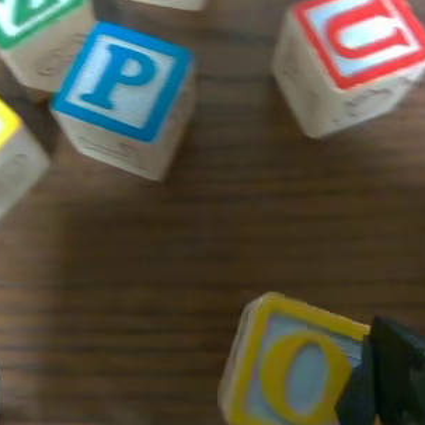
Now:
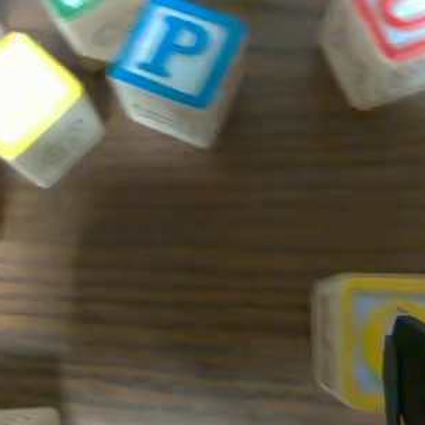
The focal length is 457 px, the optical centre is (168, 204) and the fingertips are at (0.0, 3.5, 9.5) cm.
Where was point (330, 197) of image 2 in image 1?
[287, 228]
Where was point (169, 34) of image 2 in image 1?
[112, 64]
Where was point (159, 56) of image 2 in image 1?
[102, 88]
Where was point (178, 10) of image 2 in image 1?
[123, 39]
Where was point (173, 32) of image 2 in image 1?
[117, 63]
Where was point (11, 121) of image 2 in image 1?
out of view
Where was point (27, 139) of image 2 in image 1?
out of view
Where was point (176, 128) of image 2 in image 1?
[124, 161]
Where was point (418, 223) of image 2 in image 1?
[376, 254]
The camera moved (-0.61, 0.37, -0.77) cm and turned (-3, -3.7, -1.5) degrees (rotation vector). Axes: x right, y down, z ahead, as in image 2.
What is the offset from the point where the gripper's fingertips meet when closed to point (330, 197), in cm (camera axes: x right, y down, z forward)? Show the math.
In image 1: (287, 228)
Lens distortion: small
With the camera's turn undone = (287, 228) rotated by (3, 3.7, 1.5) degrees = (319, 208)
Parallax in x = 319 − 330 = -11 px
Pixels from centre = 319 − 168 = 151 px
Depth = (focal length × move right − pixels from centre × move ahead) ÷ parallax = (457 × (-0.61) − 151 × (-0.77)) ÷ (-11) = (-278.77 − (-116.27)) ÷ (-11) = -162.5 ÷ (-11) = 14.8 cm
Right of the camera = (x − centre x) × depth ÷ focal length = (330 − 168) × 14.8 ÷ 457 = 5.2 cm
Down from the camera = (y − centre y) × depth ÷ focal length = (197 − 204) × 14.8 ÷ 457 = -0.2 cm
From the fingertips = (right, down, depth) − fingertips = (5.2, -0.2, 14.8) − (0.0, 3.5, 9.5) = (5.2, -3.7, 5.3) cm
Between the fingers? no
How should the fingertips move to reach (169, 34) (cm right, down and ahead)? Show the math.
In image 1: (112, 64)
Lens distortion: small
With the camera's turn undone = (112, 64) rotated by (3, 3.7, 1.5) degrees = (145, 37)
Parallax in x = 145 − 169 = -24 px
Pixels from centre = 145 − 168 = -23 px
Depth = (focal length × move right − pixels from centre × move ahead) ÷ parallax = (457 × (-0.61) − (-23) × (-0.77)) ÷ (-24) = (-278.77 − 17.71) ÷ (-24) = -296.48 ÷ (-24) = 12.4 cm
Right of the camera = (x − centre x) × depth ÷ focal length = (169 − 168) × 12.4 ÷ 457 = 0.0 cm
Down from the camera = (y − centre y) × depth ÷ focal length = (34 − 204) × 12.4 ÷ 457 = -4.6 cm
From the fingertips = (right, down, depth) − fingertips = (0.0, -4.6, 12.4) − (0.0, 3.5, 9.5) = (0.0, -8.1, 2.9) cm
Between the fingers? no
